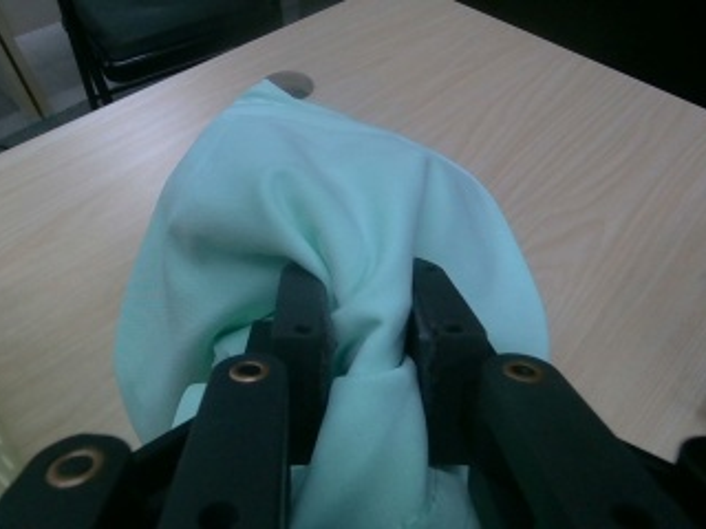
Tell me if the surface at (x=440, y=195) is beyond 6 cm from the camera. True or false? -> true
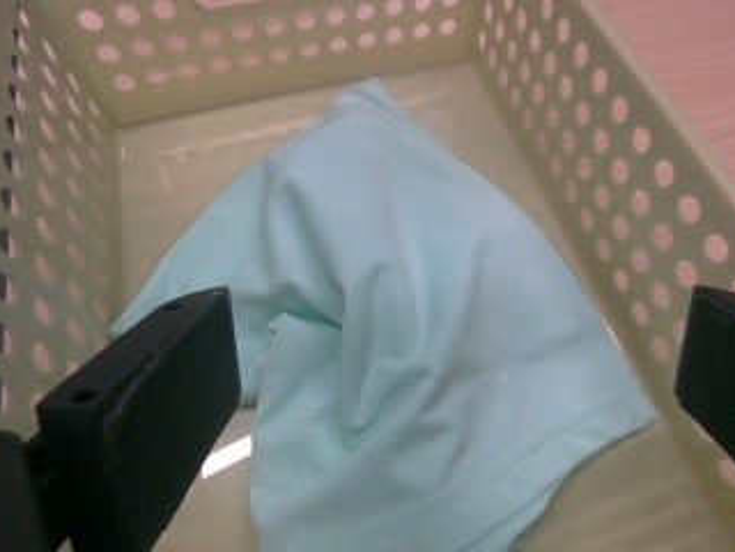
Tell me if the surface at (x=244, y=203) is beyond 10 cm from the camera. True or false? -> true
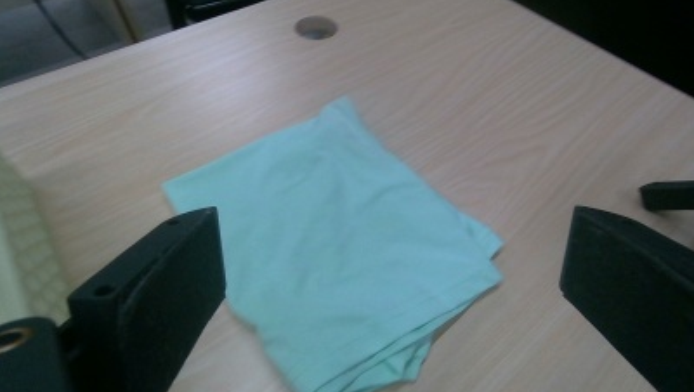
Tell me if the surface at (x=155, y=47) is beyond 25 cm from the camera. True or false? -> true
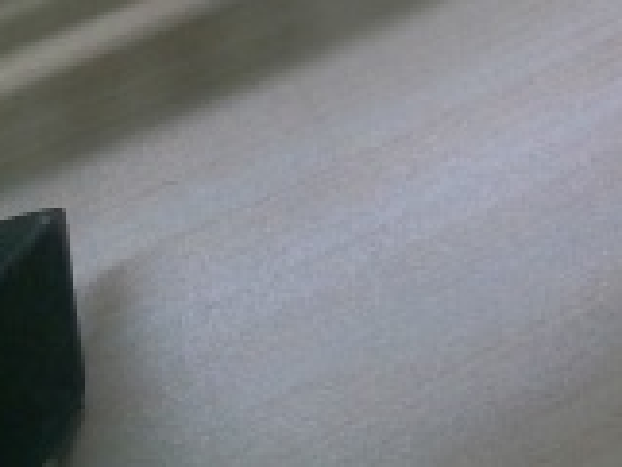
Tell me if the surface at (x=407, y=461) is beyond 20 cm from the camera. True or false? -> false
